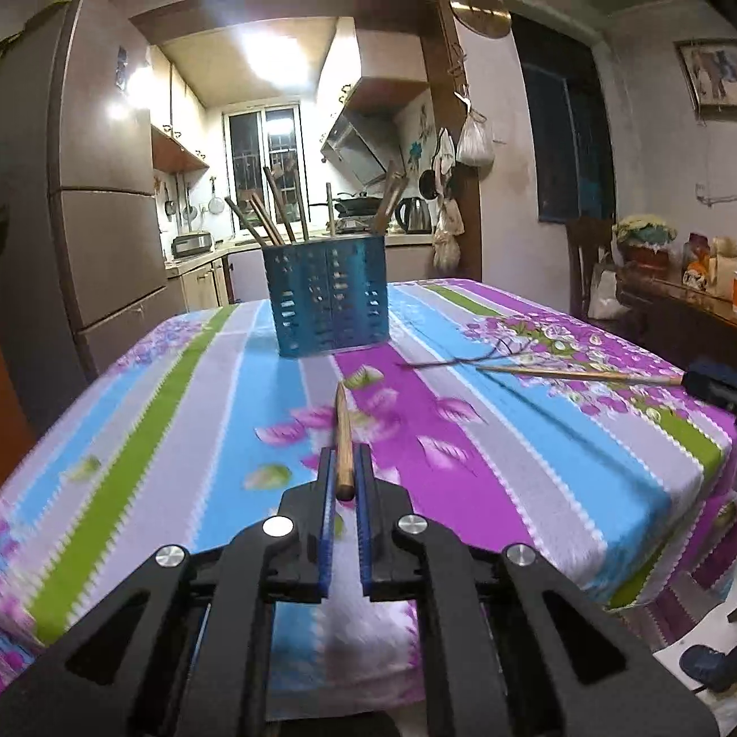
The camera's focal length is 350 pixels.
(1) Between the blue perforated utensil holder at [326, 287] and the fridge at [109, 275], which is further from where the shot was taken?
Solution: The fridge sits farther back.
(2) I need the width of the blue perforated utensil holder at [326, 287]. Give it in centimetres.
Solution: It's about 14.3 cm across.
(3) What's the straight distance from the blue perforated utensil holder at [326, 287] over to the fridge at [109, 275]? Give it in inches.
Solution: That's roughly 28.3 in.
